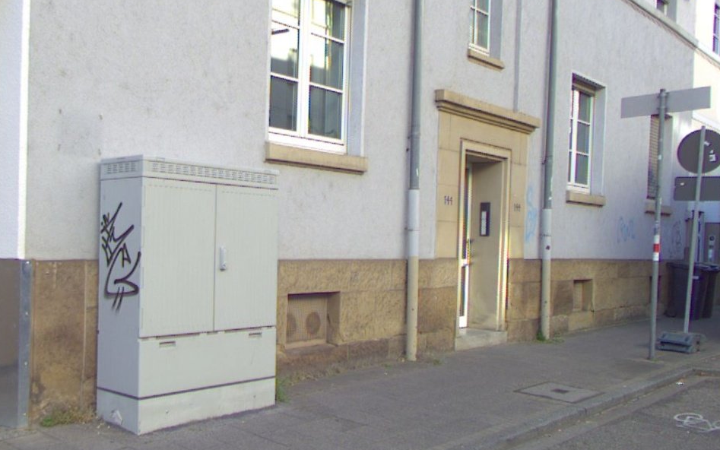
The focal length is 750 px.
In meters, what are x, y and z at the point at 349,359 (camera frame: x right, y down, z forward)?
(-0.12, 1.31, 7.71)

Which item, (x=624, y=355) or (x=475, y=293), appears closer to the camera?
(x=624, y=355)

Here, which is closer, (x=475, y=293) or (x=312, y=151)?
(x=312, y=151)

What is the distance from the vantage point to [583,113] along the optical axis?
1317cm

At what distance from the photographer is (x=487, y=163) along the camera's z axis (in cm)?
1074

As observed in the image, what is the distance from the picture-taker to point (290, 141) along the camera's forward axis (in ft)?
22.6

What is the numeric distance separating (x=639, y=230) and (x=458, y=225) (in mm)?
6533

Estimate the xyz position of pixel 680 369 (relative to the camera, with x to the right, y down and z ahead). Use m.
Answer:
(3.49, 1.56, 9.29)

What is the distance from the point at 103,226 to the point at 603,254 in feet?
32.7

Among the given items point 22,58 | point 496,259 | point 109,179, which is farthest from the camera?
point 496,259

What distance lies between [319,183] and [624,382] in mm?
3562

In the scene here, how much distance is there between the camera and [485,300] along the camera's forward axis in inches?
423

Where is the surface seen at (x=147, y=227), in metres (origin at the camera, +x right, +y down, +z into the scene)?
(-1.43, 0.02, 4.94)

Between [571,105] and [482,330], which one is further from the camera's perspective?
[571,105]

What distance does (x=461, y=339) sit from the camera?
31.4 feet

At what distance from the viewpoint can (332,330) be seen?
25.2ft

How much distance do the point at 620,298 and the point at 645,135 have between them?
117 inches

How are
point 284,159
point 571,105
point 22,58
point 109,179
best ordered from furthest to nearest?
point 571,105 > point 284,159 > point 109,179 > point 22,58

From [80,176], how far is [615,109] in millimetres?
10637

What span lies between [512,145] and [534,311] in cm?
231

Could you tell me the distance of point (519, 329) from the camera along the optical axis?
35.9 feet

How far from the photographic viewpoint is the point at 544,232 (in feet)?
37.9

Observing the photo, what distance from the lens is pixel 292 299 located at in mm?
7268
